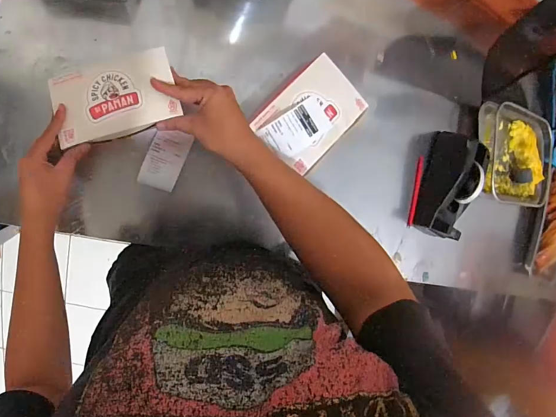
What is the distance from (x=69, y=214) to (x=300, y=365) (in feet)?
1.434

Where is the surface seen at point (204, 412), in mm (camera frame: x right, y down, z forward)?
(-40, 126, 198)

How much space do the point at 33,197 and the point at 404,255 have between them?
657 mm

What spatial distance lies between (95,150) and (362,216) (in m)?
1.871

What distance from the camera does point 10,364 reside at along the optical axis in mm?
323

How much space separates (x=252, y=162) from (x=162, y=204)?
19.0cm

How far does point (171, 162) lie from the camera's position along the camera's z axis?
1.735 feet

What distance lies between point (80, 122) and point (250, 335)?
13.94 inches

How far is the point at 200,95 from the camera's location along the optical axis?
44.1 cm

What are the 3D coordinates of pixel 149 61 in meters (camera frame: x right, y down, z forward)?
(-0.164, -0.204, 0.448)

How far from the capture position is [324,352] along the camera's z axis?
0.834 ft

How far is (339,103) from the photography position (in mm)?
542

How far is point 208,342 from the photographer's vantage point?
0.844 ft

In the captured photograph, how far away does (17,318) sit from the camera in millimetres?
352

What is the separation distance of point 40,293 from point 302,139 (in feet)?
1.348

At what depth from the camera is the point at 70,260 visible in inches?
49.58

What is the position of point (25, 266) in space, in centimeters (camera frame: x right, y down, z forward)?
(-31.3, 7.1, 37.3)

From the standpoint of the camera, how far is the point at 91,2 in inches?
19.14
